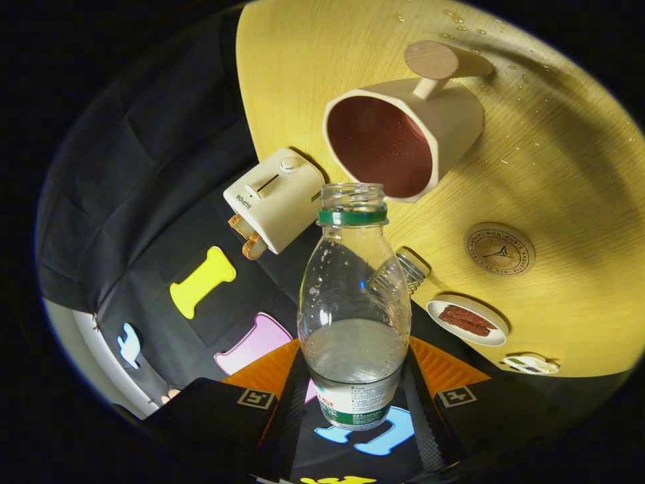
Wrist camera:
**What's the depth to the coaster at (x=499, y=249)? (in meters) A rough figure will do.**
0.21 metres

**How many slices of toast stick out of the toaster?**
Two slices

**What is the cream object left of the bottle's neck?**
A small toaster

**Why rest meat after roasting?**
So it keeps its juices

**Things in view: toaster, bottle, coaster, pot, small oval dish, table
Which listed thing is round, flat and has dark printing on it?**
Coaster

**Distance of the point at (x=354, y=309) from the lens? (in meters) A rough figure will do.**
0.09 metres

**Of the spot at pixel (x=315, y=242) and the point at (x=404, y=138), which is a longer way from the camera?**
The spot at pixel (x=315, y=242)

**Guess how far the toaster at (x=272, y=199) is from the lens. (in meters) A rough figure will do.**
0.34 metres

